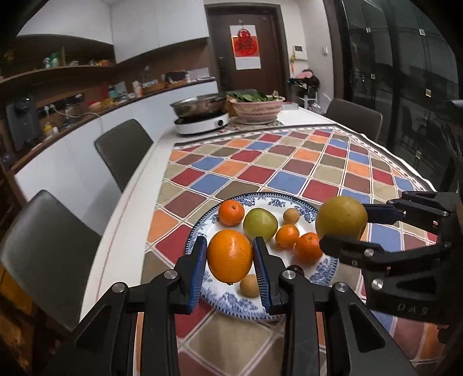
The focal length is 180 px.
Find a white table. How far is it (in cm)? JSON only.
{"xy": [130, 202], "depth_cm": 38.4}
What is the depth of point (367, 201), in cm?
27.8
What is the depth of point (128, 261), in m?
0.249
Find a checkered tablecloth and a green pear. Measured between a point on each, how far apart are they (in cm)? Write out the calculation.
Checkered tablecloth: pixel (289, 165), depth ≈ 41.5 cm
Green pear: pixel (260, 225), depth ≈ 22.6 cm
Gap in the image plane ≈ 15.7 cm
Depth gap = 41.5 − 22.6 = 18.9 cm
Distance = √(gap in the image plane² + depth gap²) = √(15.7² + 18.9²) = 24.6 cm
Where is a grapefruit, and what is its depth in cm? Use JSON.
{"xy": [341, 221], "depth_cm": 11.6}
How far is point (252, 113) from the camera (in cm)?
67.4
